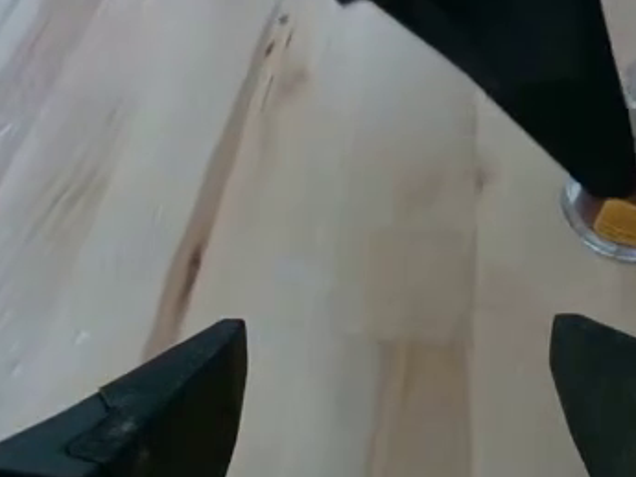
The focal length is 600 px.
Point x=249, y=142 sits 23.3 centimeters from the camera.
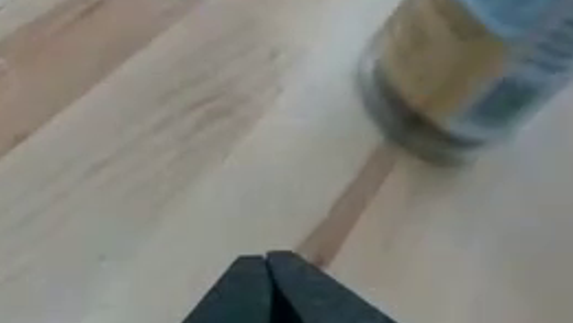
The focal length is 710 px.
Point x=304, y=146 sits 23.7 centimeters from the camera.
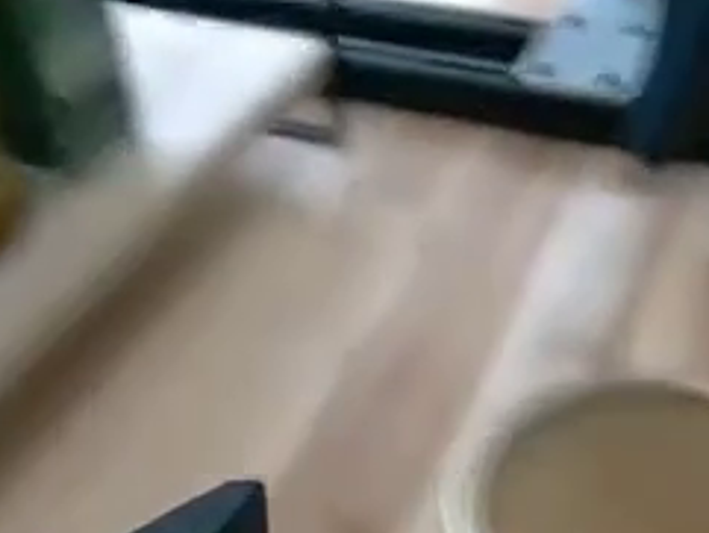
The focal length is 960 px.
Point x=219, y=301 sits 35.9 centimeters from the camera.
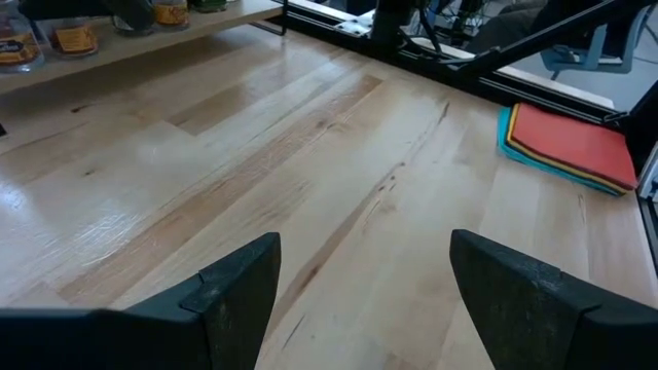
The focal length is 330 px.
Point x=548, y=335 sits 6.4 centimeters from the camera.
